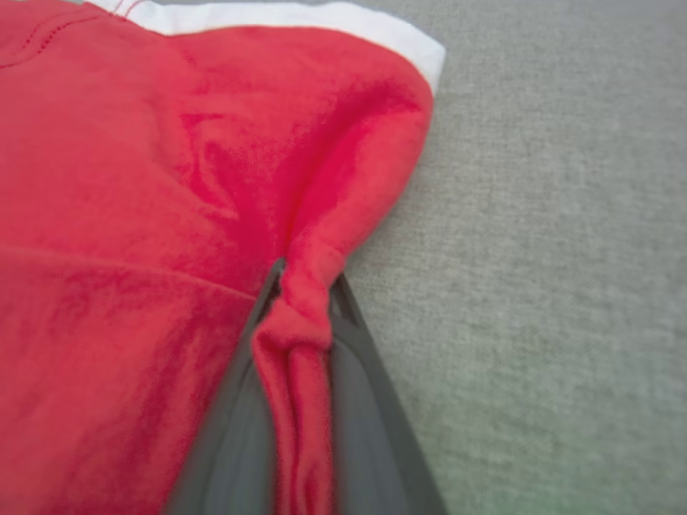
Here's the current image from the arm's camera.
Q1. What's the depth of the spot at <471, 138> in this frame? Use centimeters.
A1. 12.8 centimeters

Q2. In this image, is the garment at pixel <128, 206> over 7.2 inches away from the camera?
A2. No

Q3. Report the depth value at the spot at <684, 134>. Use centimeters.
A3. 12.3 centimeters

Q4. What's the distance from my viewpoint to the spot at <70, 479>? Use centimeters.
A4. 6.9 centimeters

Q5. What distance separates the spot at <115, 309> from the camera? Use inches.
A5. 3.3 inches

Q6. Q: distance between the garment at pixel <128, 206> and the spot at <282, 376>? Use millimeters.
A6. 63 millimeters

